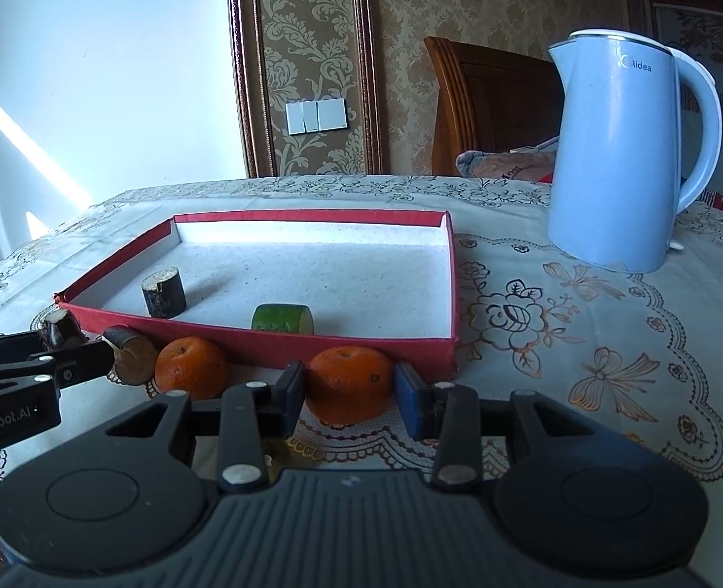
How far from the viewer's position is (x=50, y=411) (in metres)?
0.096

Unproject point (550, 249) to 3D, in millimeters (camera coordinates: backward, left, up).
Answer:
(-338, -193, 44)

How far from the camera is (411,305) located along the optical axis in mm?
266

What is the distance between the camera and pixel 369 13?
0.857m

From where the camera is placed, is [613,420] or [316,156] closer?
[613,420]

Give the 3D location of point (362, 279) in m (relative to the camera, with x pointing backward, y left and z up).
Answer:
(-0.300, -0.001, 0.012)

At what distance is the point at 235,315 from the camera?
26.8cm

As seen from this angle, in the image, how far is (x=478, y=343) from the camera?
0.228 meters

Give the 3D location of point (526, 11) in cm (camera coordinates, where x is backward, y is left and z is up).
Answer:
(-114.4, -75.0, 123.5)

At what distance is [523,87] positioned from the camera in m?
1.187

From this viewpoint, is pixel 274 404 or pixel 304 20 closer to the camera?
pixel 274 404

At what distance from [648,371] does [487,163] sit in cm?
96.2

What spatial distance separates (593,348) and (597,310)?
0.048 m

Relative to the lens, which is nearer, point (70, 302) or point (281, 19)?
point (70, 302)

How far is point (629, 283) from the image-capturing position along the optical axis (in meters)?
0.271

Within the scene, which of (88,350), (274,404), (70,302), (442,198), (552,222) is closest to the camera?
(274,404)

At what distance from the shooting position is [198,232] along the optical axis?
1.285 ft

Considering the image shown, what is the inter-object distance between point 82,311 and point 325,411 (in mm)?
224

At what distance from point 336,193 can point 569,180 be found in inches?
13.12

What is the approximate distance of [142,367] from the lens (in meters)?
0.198

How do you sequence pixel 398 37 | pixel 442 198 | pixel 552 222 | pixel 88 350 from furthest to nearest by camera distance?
pixel 398 37, pixel 442 198, pixel 552 222, pixel 88 350

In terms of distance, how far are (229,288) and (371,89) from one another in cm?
90.8

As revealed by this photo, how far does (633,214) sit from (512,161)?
82.5cm
